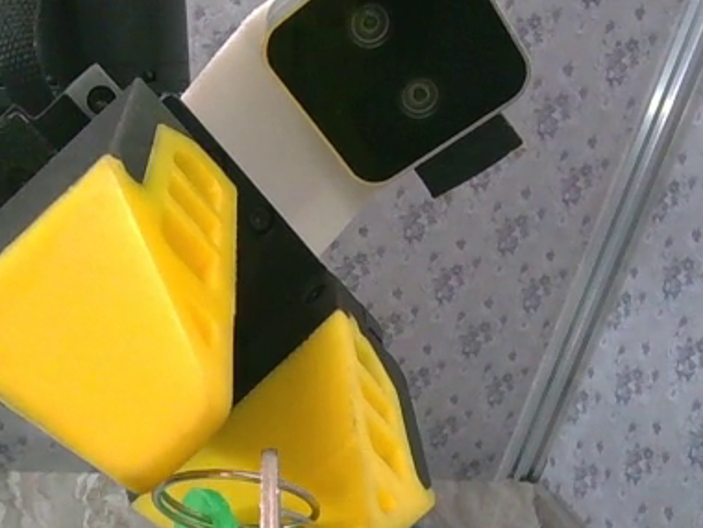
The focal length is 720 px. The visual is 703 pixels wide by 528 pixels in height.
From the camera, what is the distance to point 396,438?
0.431 feet

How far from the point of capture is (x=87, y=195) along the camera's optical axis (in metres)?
0.087

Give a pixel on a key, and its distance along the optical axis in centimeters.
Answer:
[269, 517], 7.6 centimeters

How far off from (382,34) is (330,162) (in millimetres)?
31

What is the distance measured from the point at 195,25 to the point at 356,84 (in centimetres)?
53.0

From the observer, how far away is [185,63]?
225mm

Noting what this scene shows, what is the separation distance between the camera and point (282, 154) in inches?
6.63

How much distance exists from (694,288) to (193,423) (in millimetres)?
790

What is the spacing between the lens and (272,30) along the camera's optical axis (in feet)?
0.508

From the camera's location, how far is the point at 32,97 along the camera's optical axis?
19.8 cm

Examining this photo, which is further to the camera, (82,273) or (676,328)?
(676,328)

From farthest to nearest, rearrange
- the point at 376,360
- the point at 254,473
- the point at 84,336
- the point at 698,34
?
the point at 698,34 → the point at 376,360 → the point at 254,473 → the point at 84,336

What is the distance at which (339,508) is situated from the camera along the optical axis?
0.105 metres

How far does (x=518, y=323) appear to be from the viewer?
88.4 centimetres

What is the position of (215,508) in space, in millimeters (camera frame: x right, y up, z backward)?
(-23, -41, -118)

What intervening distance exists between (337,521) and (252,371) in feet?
0.174

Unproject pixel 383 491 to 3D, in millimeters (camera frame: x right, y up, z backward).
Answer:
(5, -36, -112)

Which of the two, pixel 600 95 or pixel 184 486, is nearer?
pixel 184 486
